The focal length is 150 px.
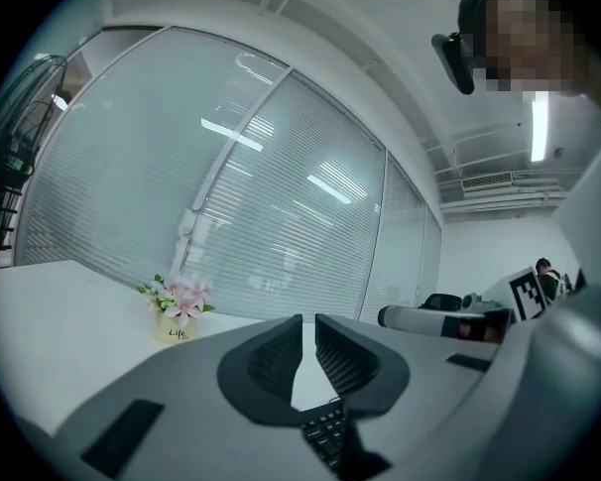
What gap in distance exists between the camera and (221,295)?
21.78 inches

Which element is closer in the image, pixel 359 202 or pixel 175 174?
pixel 175 174

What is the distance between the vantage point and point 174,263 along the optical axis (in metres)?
0.461

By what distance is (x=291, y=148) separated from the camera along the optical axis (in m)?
0.717

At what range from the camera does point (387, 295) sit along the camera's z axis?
43.40 inches

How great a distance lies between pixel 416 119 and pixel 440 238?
6.625ft

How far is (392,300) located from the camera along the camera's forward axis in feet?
3.758

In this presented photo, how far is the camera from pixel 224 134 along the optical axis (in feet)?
1.794

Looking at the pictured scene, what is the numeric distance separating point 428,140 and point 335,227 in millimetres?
2455

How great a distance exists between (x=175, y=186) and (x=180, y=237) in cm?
19.6

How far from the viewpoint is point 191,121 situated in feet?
1.541

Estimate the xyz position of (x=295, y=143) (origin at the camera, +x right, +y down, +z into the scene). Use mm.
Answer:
(-32, -525, 728)

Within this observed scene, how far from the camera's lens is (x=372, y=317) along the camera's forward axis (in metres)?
0.999

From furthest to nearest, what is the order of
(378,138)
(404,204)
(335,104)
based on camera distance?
1. (404,204)
2. (378,138)
3. (335,104)

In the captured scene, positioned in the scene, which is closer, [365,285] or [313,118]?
[313,118]

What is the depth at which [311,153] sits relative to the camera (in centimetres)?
78.0

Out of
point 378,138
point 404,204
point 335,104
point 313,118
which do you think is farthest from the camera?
point 404,204

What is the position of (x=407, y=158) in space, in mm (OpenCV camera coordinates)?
(1217, -954, 1370)

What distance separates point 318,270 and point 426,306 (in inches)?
41.03

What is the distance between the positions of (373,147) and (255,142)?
3.362ft

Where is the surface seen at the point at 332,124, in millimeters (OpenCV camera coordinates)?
(216, -804, 872)

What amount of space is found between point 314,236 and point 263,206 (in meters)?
0.302
